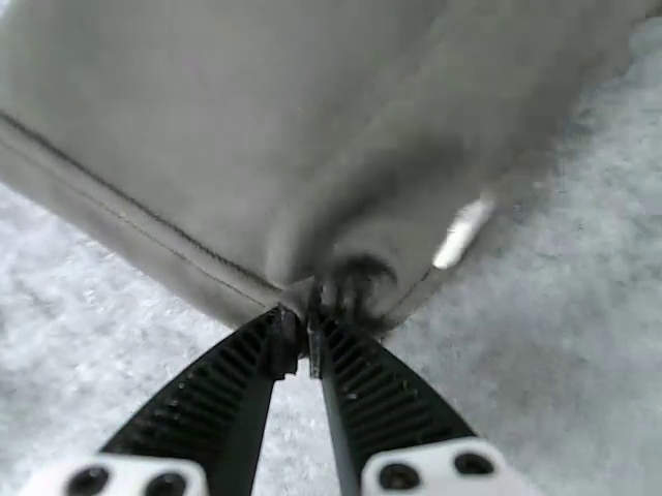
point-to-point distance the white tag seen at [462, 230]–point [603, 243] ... 5.1 cm.
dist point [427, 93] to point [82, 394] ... 16.5 cm.
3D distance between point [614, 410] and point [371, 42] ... 15.7 cm.
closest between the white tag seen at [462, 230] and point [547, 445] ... The white tag seen at [462, 230].
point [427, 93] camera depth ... 14.4 cm.
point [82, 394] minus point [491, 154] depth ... 3.3 cm.
